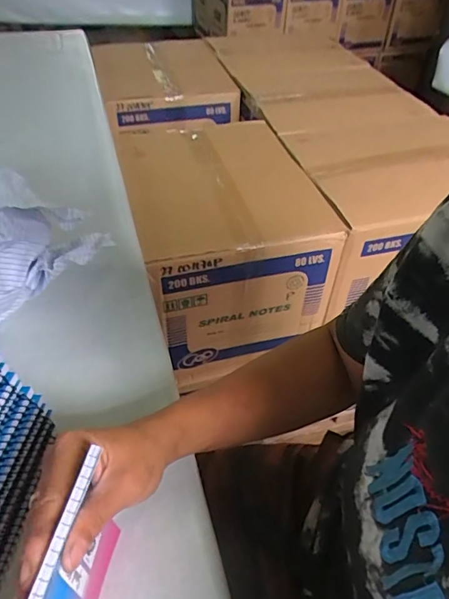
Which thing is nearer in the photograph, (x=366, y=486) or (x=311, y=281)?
(x=366, y=486)

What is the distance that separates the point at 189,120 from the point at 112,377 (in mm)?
761

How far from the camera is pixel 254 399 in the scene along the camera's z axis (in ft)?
1.205

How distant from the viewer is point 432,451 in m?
0.250

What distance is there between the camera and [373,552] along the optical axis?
0.918ft

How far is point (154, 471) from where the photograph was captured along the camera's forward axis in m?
0.300

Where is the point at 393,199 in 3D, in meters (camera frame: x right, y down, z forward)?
(0.303, -0.179, 0.807)

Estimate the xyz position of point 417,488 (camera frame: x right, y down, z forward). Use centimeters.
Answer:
(11.0, 10.7, 25.6)

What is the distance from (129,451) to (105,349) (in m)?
0.218

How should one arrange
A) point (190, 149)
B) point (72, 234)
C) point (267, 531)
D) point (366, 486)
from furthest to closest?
point (190, 149) > point (72, 234) > point (267, 531) > point (366, 486)

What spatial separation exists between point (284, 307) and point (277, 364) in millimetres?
406

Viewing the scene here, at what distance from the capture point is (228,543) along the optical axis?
45.0 cm

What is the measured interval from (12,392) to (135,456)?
0.126 m

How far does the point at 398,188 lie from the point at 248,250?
1.083 feet

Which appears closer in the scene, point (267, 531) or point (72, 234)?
point (267, 531)

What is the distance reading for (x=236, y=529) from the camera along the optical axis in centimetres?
45.8

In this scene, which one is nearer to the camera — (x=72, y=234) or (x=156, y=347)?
(x=156, y=347)

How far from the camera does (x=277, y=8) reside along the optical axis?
1901 mm

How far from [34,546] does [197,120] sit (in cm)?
100.1

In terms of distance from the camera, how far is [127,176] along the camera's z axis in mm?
840

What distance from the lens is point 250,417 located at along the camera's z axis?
0.362 meters

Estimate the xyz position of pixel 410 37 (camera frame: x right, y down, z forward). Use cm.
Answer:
(90.8, -127.7, 219.6)

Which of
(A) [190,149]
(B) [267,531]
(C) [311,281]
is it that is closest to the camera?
(B) [267,531]
